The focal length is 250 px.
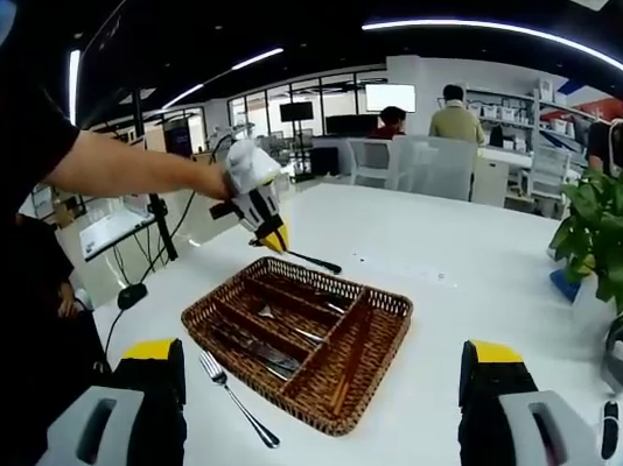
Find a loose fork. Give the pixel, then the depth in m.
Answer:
(238, 400), 0.290 m

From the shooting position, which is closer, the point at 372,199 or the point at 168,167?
the point at 168,167

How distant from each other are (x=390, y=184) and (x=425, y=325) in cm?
96.7

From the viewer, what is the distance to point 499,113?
10.288 ft

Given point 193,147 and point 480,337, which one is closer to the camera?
point 480,337

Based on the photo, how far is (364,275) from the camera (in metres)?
0.551

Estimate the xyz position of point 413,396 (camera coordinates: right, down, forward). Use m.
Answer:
(0.144, 0.235, 0.273)

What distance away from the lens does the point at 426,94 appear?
4204mm

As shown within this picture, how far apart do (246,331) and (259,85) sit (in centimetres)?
644.9

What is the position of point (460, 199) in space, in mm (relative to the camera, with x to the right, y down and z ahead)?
(710, -161, 1018)

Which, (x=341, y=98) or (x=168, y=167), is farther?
(x=341, y=98)

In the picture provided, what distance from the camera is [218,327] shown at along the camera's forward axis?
0.427 m

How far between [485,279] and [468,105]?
4.673 metres

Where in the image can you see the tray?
(382, 358)

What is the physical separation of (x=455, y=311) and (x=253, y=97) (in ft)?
21.320

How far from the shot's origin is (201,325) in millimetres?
430

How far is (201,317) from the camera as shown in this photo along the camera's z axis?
1.435 ft

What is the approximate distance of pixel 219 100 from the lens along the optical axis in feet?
18.160

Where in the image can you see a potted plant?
(618, 242)

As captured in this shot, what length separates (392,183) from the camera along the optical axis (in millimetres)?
1231
